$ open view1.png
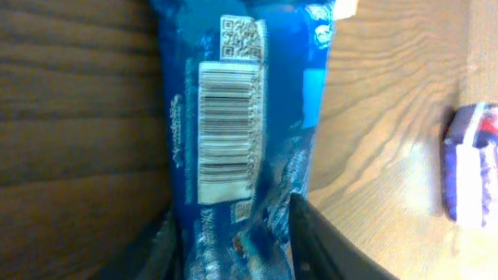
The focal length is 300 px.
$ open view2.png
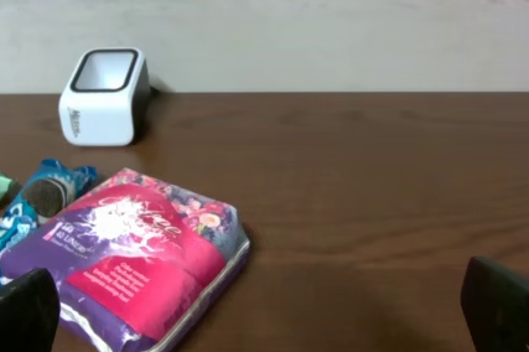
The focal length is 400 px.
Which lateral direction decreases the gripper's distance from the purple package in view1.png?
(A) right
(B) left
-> A
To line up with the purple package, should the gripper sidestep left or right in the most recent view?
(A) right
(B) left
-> B
